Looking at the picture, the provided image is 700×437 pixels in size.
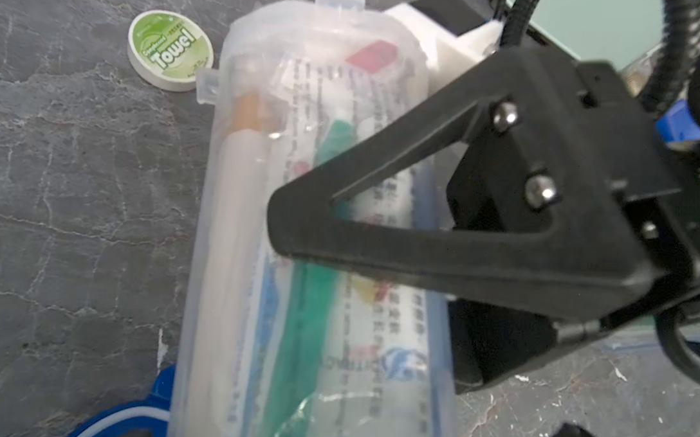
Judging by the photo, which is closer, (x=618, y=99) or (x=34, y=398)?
(x=618, y=99)

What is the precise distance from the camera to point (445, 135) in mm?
113

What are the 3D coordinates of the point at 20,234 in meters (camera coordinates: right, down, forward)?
(-0.141, 0.006, 0.184)

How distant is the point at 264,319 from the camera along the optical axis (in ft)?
0.322

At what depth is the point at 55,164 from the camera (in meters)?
0.200

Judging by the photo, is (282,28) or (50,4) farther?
(50,4)

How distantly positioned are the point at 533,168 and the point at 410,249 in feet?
0.113

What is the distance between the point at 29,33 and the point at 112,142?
0.066 meters

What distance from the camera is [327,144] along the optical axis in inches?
4.68

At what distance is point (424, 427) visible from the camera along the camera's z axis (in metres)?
0.097

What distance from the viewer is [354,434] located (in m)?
0.093

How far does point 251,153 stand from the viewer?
11.7 centimetres

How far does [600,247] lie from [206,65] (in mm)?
232

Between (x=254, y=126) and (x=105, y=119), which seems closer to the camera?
(x=254, y=126)

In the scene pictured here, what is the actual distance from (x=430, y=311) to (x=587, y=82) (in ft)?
0.236

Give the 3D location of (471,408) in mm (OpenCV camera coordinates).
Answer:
(76, 111, 277)

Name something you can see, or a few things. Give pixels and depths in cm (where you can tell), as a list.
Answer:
- small round green tin [170,50]: 24.1 cm
- clear jar [311,314]
- toothpaste tube [373,344]: 9.8 cm
- tan cap [252,112]: 12.3 cm

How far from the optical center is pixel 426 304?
105mm
